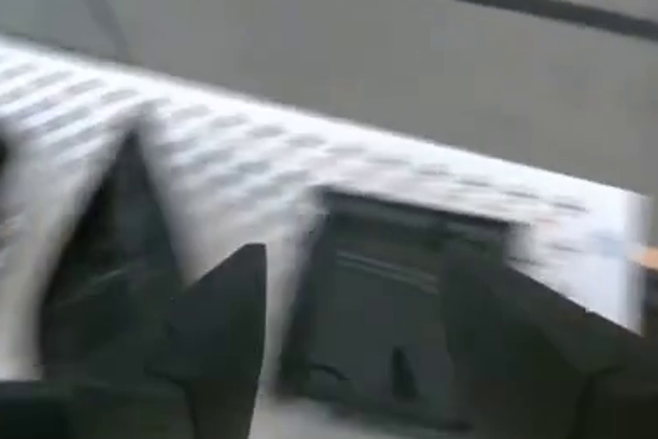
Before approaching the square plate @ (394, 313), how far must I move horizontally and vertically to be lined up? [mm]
Right: 16 mm, down: 44 mm.
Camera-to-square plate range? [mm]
169 mm.
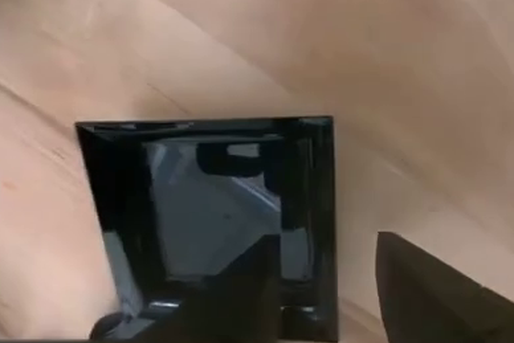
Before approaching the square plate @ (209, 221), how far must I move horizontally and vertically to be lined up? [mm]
Left: 34 mm, up: 0 mm.
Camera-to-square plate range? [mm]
124 mm.
